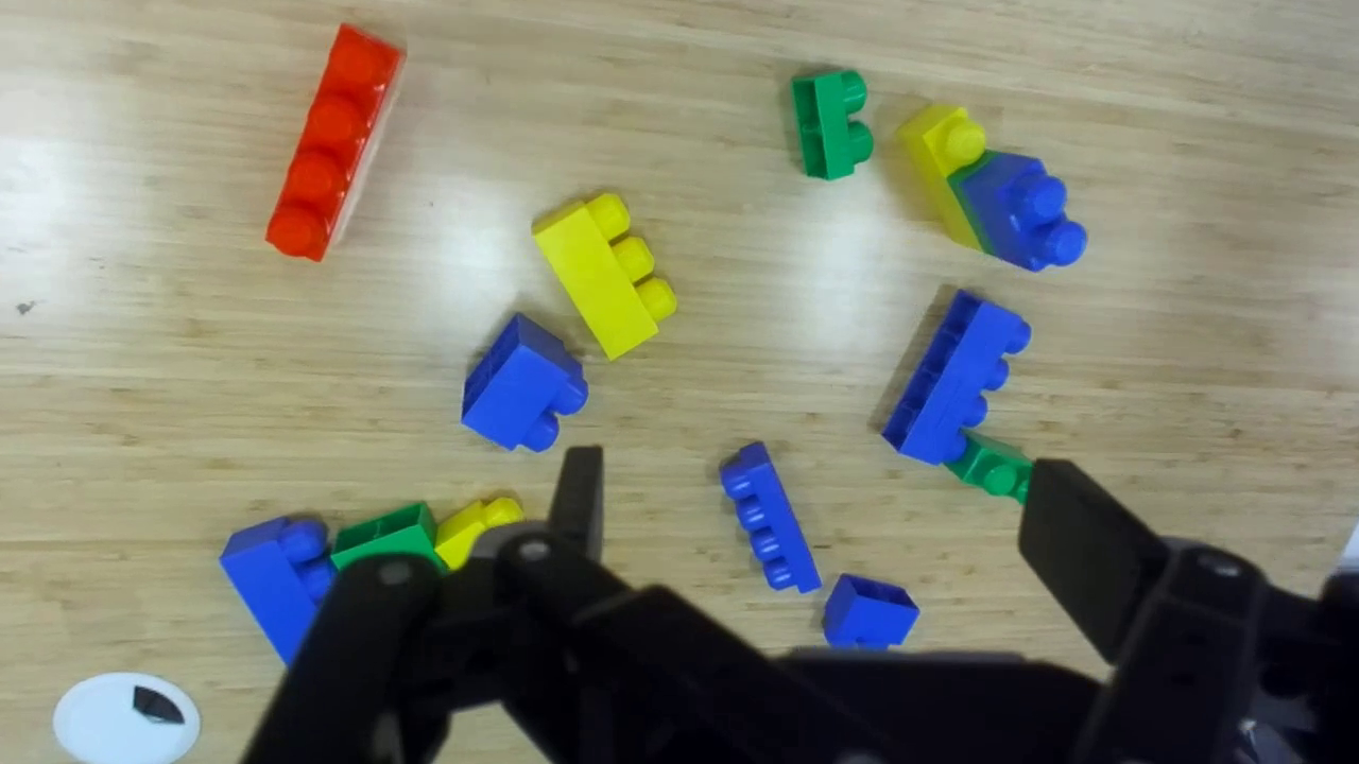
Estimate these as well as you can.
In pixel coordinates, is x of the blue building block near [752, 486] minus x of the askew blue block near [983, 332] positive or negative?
Negative.
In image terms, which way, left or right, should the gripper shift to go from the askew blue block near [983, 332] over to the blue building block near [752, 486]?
Left.
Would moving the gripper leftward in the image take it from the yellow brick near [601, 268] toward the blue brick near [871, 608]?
No.
